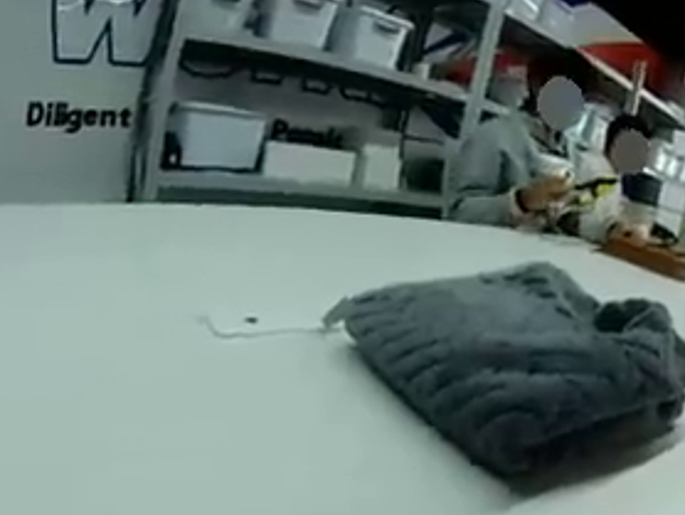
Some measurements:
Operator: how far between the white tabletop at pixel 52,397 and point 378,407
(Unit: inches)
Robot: 7.2 inches
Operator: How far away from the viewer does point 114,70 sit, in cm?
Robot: 223.1 centimeters
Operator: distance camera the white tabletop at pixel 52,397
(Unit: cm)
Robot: 24.2 centimeters
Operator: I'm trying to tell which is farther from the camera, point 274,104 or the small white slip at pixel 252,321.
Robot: point 274,104
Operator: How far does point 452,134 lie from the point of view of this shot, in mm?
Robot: 3326 millimeters
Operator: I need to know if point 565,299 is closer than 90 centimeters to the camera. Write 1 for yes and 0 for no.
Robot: 1
